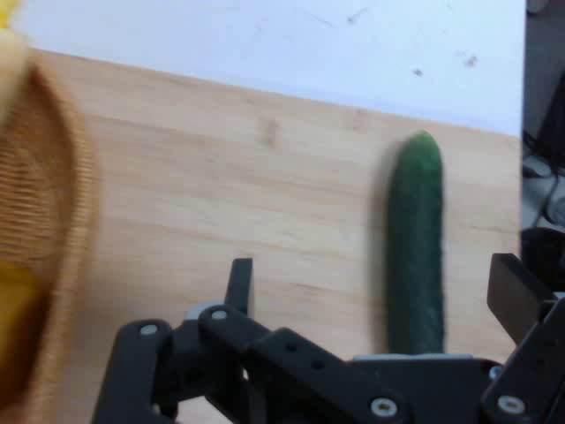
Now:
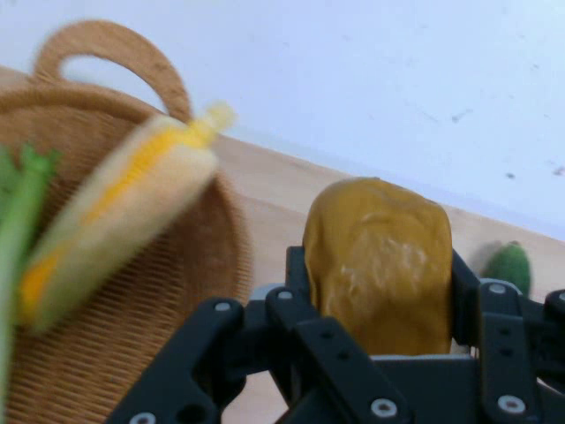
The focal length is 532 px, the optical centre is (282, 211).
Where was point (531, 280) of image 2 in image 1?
[442, 168]
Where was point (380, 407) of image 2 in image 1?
on the gripper
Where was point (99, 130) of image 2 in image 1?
out of view
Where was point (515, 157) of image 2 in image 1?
[420, 52]
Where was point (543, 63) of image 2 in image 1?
out of view
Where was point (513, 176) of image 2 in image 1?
[420, 72]
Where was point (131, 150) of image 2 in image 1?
out of view
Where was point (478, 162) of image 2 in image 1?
[381, 60]
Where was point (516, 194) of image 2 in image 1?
[425, 90]
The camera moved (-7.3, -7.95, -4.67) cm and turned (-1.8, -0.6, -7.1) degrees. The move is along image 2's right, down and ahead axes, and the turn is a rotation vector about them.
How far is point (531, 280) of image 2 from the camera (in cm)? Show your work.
Same point in image 1: (442, 168)
Lens distortion: small
With the camera's turn undone = (442, 168) rotated by (1.8, 0.6, 7.1) degrees = (454, 172)
Parallax in y = 172 - 280 = -108 px
Pixels from centre = 172 - 211 = -39 px
Depth = (focal length × move down - pixels from centre × move ahead) / parallax = (532 × (-7.95) - (-39) × (-4.67)) / (-108) = (-4229.4 - 182.13) / (-108) = -4411.53 / (-108) = 40.8 cm
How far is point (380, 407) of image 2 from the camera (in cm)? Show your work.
Same point in image 1: it moves with the camera, so can't triangulate
Estimated depth ≈ 9.2 cm
